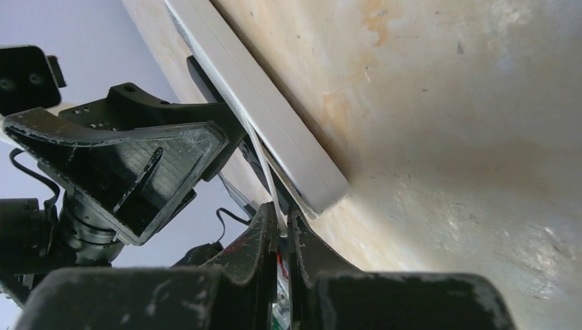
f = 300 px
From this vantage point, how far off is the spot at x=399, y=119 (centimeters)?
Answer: 8.8 centimeters.
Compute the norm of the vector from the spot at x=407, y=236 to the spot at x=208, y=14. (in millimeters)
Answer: 137 millimeters.
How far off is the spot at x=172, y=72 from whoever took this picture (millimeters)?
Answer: 462 millimeters.
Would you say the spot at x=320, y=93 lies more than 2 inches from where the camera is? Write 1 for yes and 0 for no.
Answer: 1
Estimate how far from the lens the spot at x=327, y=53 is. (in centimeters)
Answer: 10.0 centimeters.
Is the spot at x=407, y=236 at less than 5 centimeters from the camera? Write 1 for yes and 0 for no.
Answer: 0
